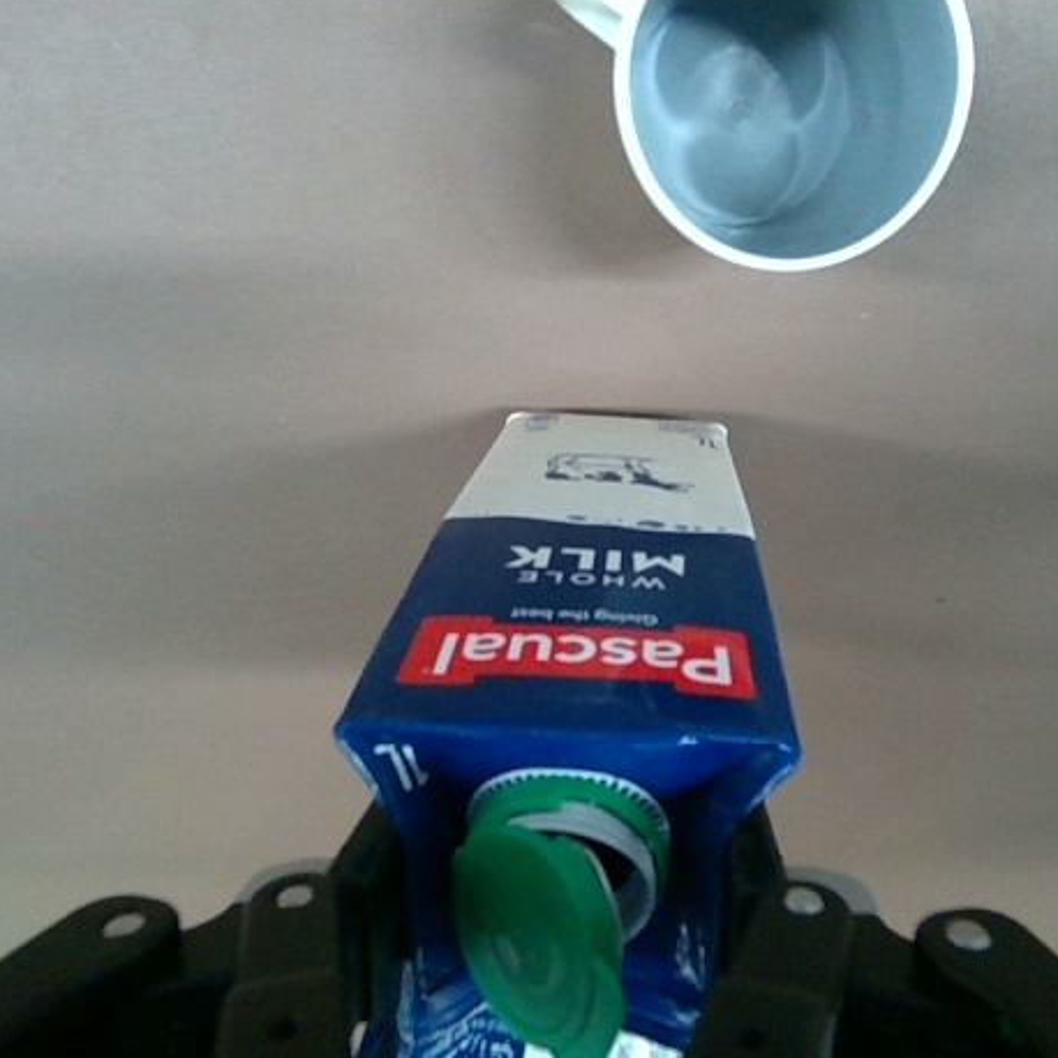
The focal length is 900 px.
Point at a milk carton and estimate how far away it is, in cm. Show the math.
Location: (567, 724)
Edge pixels: (367, 780), (787, 690)
Size in the image = sqrt((787 - 367)**2 + (780 - 690)**2) = 430 px
Real size ~ 6.6 cm
Depth = focal length * real size / size in the image = 900 * 6.6 / 430 = 13.8 cm
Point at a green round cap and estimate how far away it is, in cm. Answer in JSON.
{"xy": [532, 902], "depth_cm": 12.1}
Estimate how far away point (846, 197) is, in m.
0.264
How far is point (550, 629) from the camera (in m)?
0.156
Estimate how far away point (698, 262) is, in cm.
31.0
